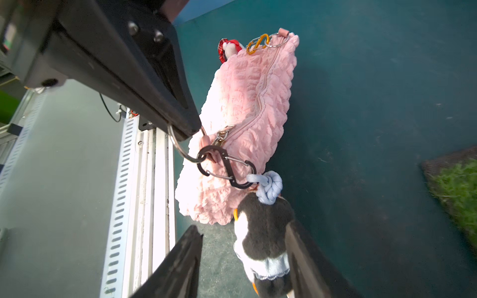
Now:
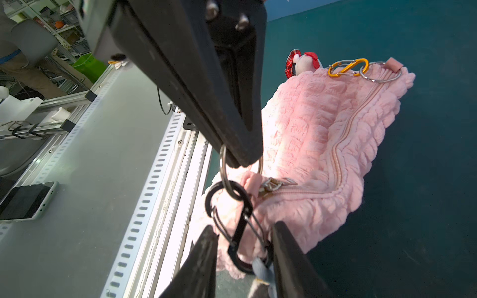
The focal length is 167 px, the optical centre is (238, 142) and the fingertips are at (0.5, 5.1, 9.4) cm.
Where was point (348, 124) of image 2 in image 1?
[265, 80]
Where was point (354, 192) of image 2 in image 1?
[269, 115]
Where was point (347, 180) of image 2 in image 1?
[264, 110]
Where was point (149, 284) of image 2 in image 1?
[146, 264]
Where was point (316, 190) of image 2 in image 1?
[247, 123]
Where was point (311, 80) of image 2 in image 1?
[237, 60]
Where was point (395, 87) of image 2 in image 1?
[287, 46]
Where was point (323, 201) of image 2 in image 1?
[253, 127]
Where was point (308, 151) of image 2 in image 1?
[246, 109]
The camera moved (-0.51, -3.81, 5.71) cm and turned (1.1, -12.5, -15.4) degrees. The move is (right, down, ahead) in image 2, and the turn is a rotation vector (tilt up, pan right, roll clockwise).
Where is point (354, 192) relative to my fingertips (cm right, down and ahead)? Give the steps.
Same point in image 1: (269, 115)
Lens distortion: small, but non-square pixels can throw off triangulation
Depth ~ 13.2 cm
Right of the camera ~ 9.2 cm
Down from the camera ~ 3.7 cm
Offset = (right, down, depth) - fingertips = (9.2, 3.7, 13.2) - (0.5, 5.1, 9.4) = (8.7, -1.4, 3.8) cm
Is that point where the fingertips would close? no
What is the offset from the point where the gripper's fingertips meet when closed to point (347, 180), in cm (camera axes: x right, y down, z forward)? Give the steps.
Same point in image 1: (264, 110)
Lens distortion: small, but non-square pixels can throw off triangulation
Depth ~ 13.5 cm
Right of the camera ~ 8.8 cm
Down from the camera ~ 2.9 cm
Offset = (right, down, depth) - fingertips = (8.8, 2.9, 13.5) - (0.5, 5.1, 9.4) = (8.3, -2.2, 4.1) cm
Is that point where the fingertips would close? no
